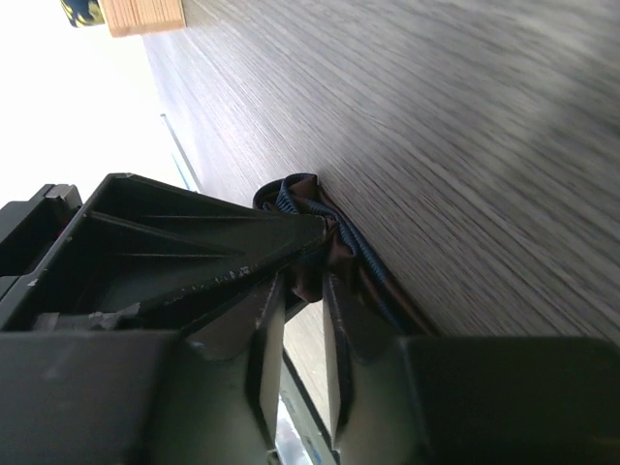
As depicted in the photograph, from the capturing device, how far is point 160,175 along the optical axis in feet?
2.570

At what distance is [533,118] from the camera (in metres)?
0.068

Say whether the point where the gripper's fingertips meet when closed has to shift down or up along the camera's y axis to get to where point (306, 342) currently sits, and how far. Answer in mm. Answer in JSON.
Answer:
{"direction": "down", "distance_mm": 61}

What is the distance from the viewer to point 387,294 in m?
0.132

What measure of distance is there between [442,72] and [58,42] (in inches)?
25.67

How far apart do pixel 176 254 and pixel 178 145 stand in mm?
513

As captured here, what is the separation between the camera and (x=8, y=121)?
587 mm

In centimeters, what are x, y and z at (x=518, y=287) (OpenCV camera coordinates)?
(4.6, 1.2, 8.4)

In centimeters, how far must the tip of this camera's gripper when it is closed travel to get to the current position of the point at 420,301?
4.7

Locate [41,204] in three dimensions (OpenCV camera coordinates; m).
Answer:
(-0.087, -0.009, 0.121)

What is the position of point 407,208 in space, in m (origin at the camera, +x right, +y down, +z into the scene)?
(0.028, -0.007, 0.112)

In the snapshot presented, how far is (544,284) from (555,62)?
0.042m

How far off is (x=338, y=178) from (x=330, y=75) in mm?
37

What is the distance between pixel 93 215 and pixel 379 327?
3.66 inches

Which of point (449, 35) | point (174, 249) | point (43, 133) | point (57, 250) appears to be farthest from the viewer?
point (43, 133)

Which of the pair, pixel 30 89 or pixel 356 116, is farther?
pixel 30 89

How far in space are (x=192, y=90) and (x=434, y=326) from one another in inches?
12.42

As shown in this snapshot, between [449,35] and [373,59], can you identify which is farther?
[373,59]

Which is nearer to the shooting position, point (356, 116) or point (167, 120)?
point (356, 116)

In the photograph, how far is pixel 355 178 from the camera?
0.134 m

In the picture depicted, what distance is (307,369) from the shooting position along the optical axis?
0.969 ft

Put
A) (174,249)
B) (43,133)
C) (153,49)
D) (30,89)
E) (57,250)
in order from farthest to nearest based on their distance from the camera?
(43,133)
(30,89)
(153,49)
(174,249)
(57,250)

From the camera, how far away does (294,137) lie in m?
0.169

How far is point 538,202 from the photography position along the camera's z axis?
7.3cm

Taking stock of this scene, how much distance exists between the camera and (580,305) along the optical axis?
0.072 m

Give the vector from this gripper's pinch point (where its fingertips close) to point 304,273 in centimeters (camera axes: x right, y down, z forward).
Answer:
(0.0, -0.2, -0.2)

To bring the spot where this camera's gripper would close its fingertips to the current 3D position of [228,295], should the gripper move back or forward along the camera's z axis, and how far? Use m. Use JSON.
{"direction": "back", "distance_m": 0.029}
